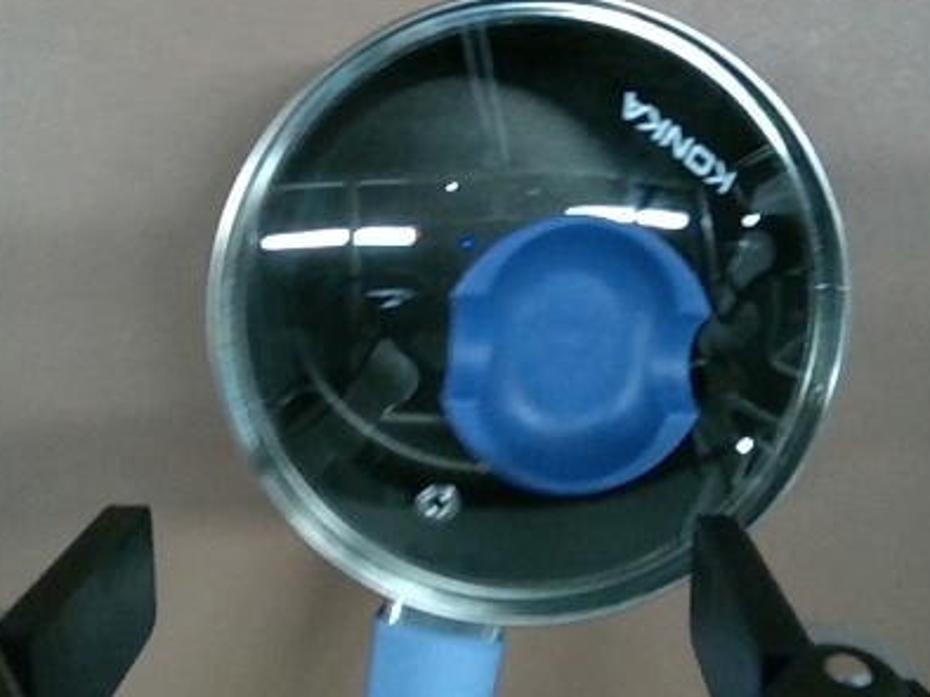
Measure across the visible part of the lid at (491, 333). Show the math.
Real size ~ 16.8 cm
Opposite edges: (280, 504), (778, 102)
Apparent size = sqrt((778 - 280)**2 + (504 - 102)**2) = 640 px
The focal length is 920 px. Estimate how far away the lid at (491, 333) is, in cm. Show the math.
Distance = focal length * real size / apparent size = 920 * 16.8 / 640 = 24.1 cm
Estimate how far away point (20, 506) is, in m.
0.318
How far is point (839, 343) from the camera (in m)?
0.252
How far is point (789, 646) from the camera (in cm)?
11.5
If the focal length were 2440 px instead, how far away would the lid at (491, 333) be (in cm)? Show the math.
Distance = focal length * real size / apparent size = 2440 * 16.8 / 640 = 64.0 cm
